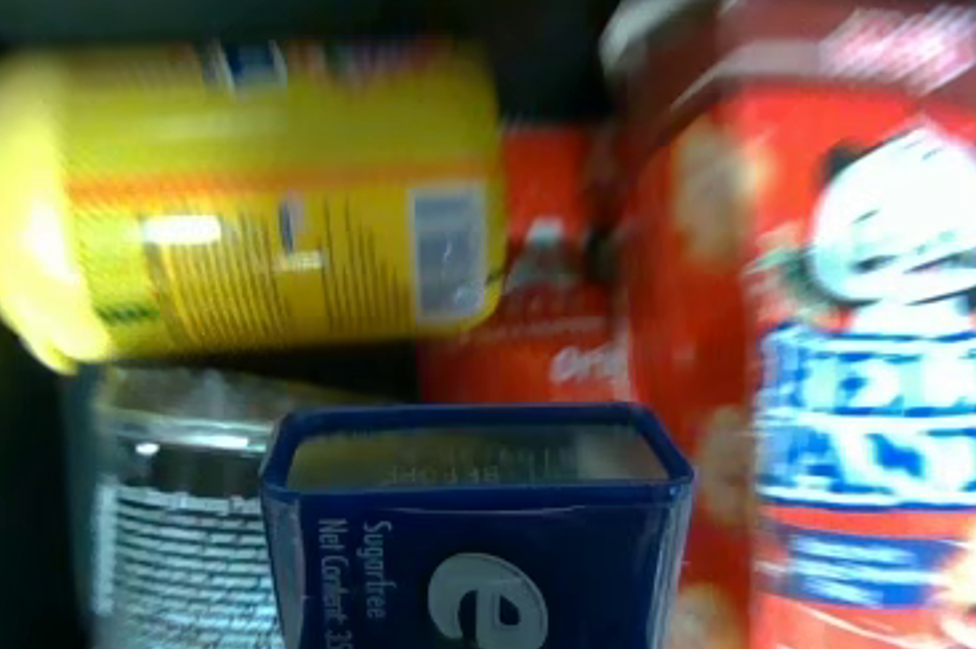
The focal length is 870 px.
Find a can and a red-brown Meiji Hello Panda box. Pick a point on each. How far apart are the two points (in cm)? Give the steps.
Can: pixel (230, 198), depth ~ 14.5 cm
Red-brown Meiji Hello Panda box: pixel (839, 208), depth ~ 13.0 cm
Gap in the image plane ~ 9.6 cm
Depth gap = 14.5 - 13.0 = 1.5 cm
Distance = sqrt(gap in the image plane**2 + depth gap**2) = sqrt(9.6**2 + 1.5**2) = 9.7 cm
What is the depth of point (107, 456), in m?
0.144
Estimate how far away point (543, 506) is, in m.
0.073
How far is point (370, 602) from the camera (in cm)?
7.5
